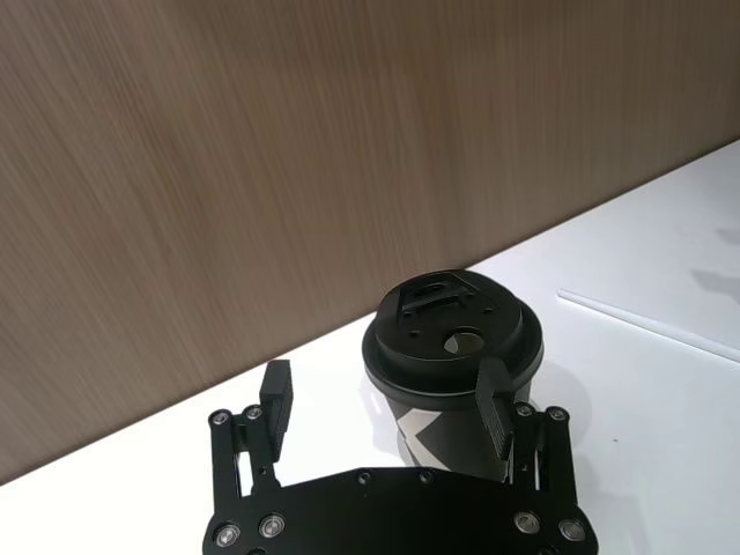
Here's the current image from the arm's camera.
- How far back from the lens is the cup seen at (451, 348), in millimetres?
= 205
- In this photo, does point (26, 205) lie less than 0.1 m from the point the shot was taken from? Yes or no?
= no
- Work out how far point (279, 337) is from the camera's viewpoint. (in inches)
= 15.7
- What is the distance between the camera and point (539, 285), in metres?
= 0.414
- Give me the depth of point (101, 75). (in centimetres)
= 25.6
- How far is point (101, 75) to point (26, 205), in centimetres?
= 9.1
